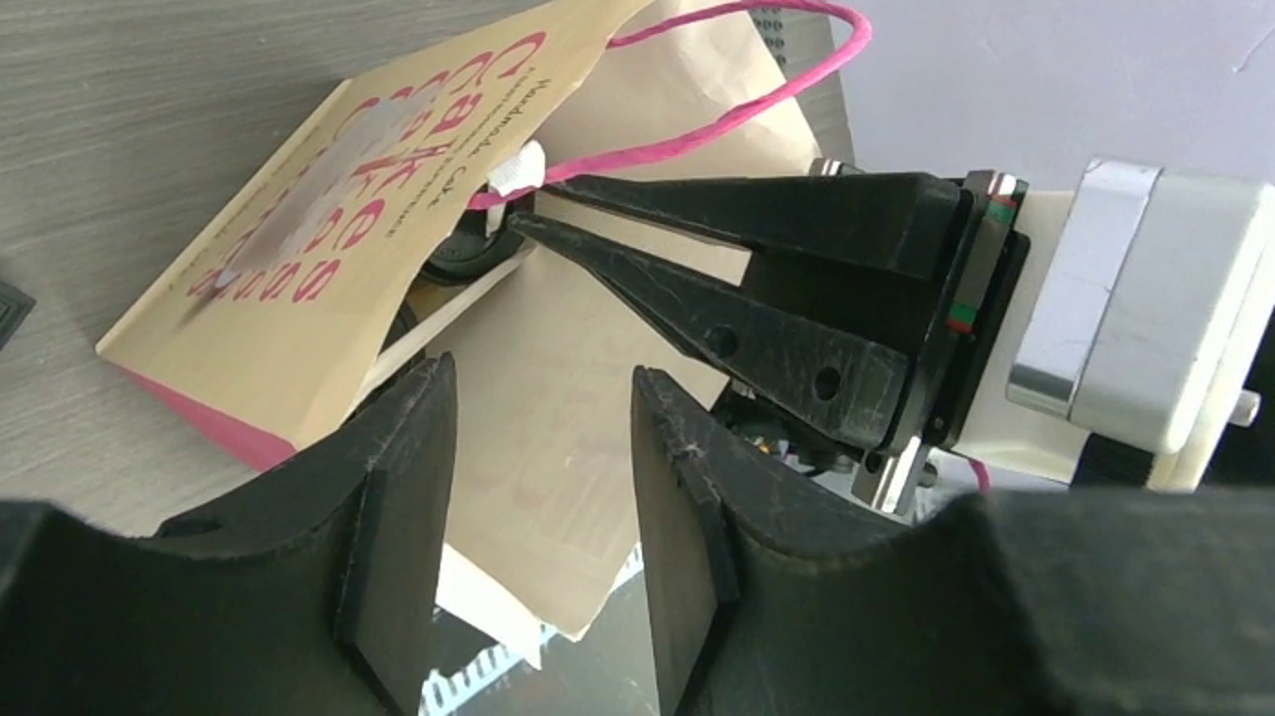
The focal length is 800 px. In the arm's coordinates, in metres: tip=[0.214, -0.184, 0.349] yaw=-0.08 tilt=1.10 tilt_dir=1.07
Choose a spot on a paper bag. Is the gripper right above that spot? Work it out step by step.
Paper bag: pixel (248, 344)
Where the gripper would land: (145, 353)
Offset right in the picture ≈ -0.009 m, ignoring height (the point only appears right of the landing spot because of the viewpoint)
Offset up in the picture ≈ 0.005 m
Picture right, in the arm's axes = (cos(yaw), sin(yaw)) = (cos(-0.08), sin(-0.08)) = (0.997, -0.080)
Picture up, in the arm's axes = (-sin(yaw), cos(yaw)) = (0.080, 0.997)
Move = offset right * picture right + offset up * picture up = -0.009 * (0.997, -0.080) + 0.005 * (0.080, 0.997) = (-0.009, 0.006) m
Goal = tip + move = (0.214, -0.184) + (-0.009, 0.006) = (0.205, -0.178) m
Distance to move = sqrt((-0.009)^2 + 0.006^2) = 0.011 m
Lined up (within 0.02 m)? 0.011 < 0.02, so yes
